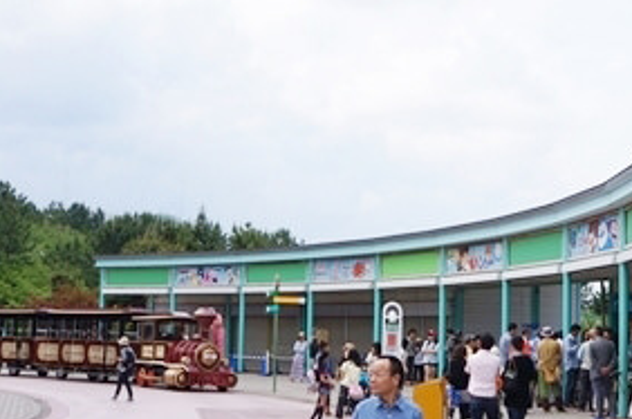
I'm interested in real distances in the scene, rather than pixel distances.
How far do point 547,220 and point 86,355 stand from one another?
55.4 ft

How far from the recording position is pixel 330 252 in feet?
126

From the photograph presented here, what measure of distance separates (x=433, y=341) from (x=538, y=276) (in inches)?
162

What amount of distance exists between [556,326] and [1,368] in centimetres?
1846

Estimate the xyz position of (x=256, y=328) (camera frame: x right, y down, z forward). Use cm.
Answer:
(-209, 423, 4427)

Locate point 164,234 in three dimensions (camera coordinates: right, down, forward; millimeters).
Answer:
(-9260, 1533, 77223)

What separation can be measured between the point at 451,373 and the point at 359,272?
67.3ft

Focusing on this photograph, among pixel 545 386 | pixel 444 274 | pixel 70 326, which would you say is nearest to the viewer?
pixel 545 386

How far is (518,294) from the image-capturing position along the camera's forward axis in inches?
1398

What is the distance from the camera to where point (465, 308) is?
35770 mm

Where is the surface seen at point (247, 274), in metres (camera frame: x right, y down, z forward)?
(-2.28, 2.20, 42.07)

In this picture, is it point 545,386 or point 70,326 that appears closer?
point 545,386

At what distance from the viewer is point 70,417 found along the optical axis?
22890 millimetres

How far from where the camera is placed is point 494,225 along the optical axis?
29.8 meters

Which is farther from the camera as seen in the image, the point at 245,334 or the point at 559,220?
the point at 245,334

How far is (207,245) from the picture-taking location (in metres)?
79.7

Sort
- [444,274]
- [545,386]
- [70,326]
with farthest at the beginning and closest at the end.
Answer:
[70,326], [444,274], [545,386]

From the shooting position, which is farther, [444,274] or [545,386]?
[444,274]

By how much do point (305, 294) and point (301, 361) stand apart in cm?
224

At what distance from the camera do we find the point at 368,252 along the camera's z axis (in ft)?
121

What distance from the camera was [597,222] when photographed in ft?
79.2

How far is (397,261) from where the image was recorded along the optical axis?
35.6 m

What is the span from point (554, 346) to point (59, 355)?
64.8 ft
